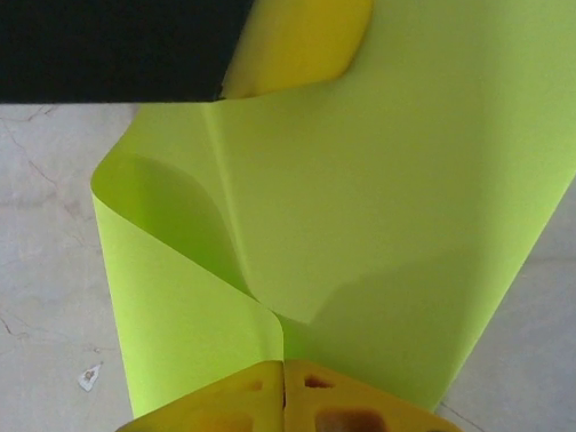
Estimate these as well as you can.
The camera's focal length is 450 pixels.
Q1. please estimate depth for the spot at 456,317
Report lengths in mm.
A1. I'd say 81 millimeters.

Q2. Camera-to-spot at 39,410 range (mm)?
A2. Roughly 132 millimeters.

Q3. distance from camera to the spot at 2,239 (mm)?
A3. Around 143 millimeters.

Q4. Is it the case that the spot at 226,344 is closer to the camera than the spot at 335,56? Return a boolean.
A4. false

